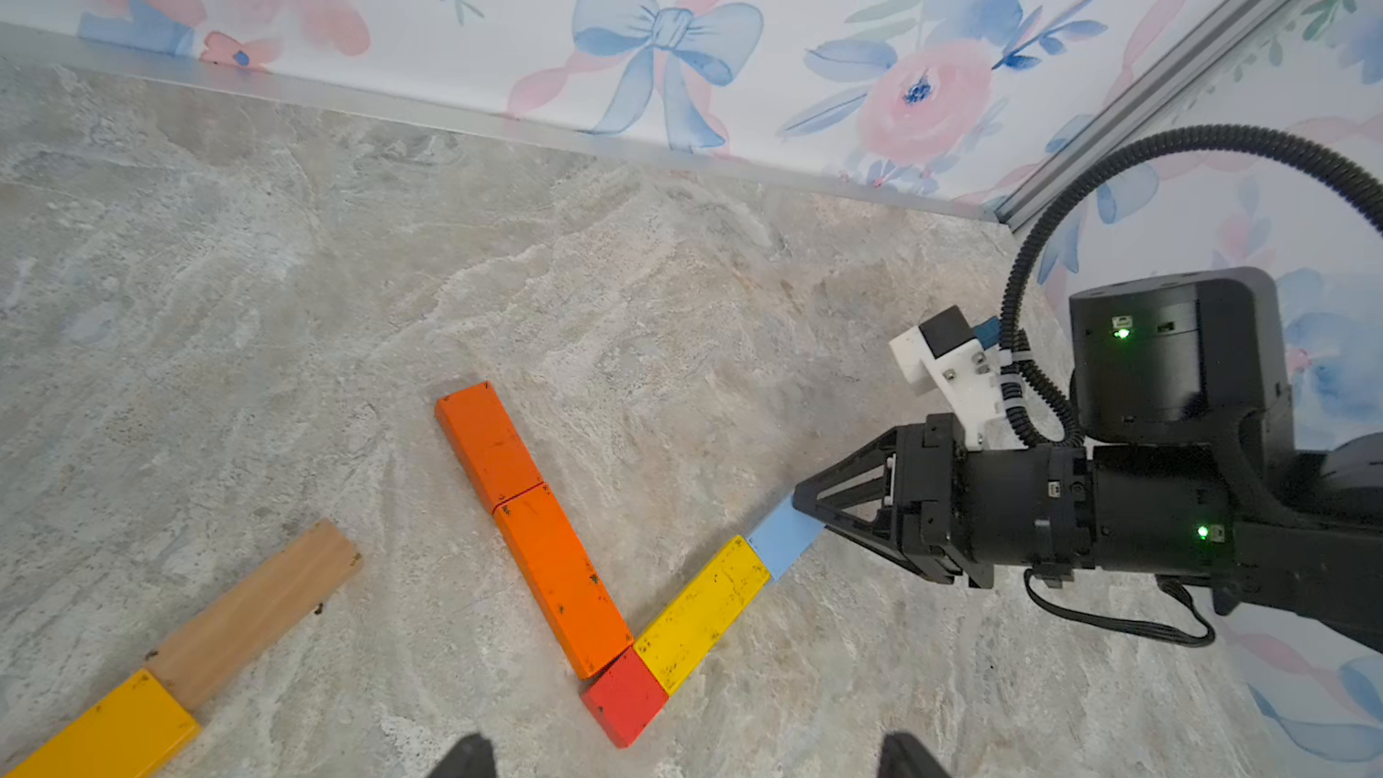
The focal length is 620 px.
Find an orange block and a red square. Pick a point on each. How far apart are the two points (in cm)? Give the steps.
Orange block: at (567, 587), depth ≈ 30.2 cm
Red square: at (627, 694), depth ≈ 29.3 cm
Difference in the image plane ≈ 5.4 cm
Depth difference = 30.2 - 29.3 = 0.9 cm
Total distance = sqrt(difference in the image plane^2 + depth difference^2) = sqrt(5.4^2 + 0.9^2) = 5.5 cm
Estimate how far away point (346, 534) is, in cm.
28.2
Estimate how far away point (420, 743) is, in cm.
26.2
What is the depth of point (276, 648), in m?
0.25
